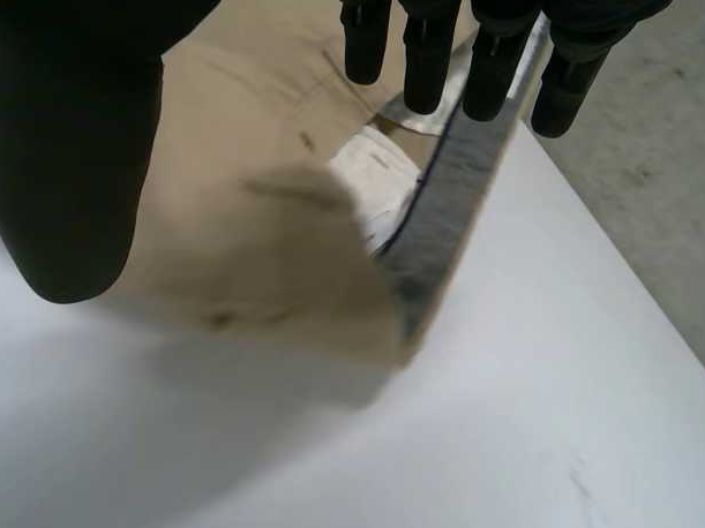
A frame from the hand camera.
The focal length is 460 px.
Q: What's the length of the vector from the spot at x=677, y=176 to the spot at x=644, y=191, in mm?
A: 38
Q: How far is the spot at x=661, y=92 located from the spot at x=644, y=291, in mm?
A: 241
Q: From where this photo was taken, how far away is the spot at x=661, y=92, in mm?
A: 549
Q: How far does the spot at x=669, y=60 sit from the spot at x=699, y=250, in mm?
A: 228
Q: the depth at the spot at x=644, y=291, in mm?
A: 561
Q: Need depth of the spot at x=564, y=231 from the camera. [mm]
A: 530
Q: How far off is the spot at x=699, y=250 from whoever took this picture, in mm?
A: 539
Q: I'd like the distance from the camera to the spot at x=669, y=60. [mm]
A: 540
